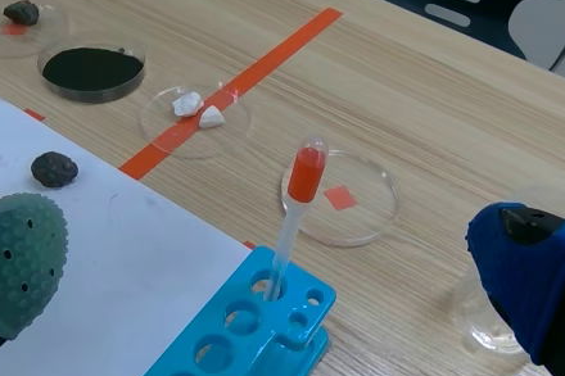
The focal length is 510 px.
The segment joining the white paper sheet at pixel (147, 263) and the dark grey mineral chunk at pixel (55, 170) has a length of 9.9 cm.
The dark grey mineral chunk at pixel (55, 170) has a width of 2.8 cm.
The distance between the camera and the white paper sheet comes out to 33.5 cm.
